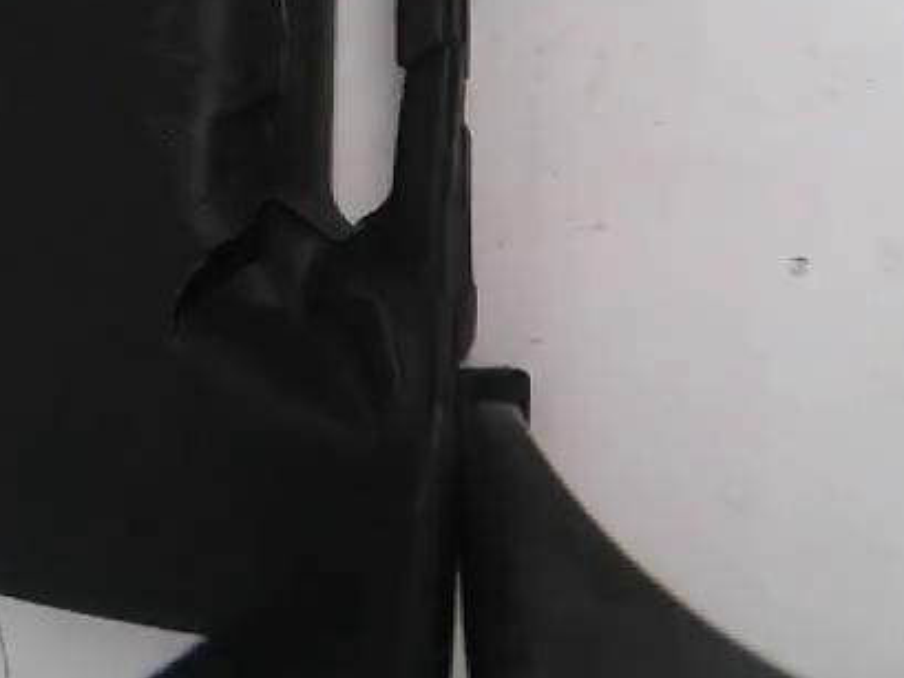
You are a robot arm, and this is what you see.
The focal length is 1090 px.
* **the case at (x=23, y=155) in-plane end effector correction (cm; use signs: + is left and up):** (+9.4, +0.5)
